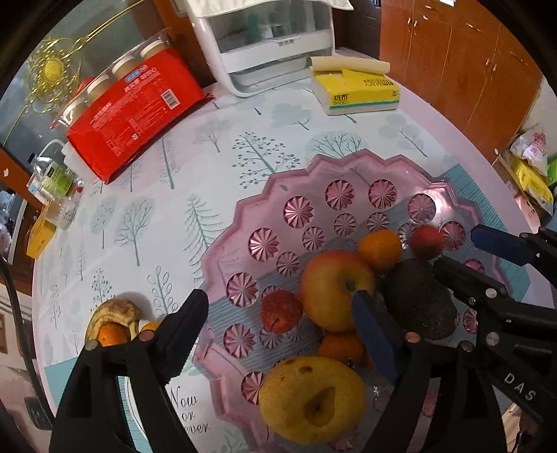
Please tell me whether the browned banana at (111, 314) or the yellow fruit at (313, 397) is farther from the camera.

The browned banana is the farther one.

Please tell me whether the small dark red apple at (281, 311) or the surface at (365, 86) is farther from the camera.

The surface at (365, 86) is the farther one.

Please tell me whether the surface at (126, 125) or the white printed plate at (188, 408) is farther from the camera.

The surface at (126, 125) is the farther one.

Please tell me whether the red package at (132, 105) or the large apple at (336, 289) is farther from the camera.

The red package is the farther one.

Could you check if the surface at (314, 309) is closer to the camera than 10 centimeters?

no

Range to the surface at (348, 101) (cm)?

I'd estimate 27.3 centimeters.

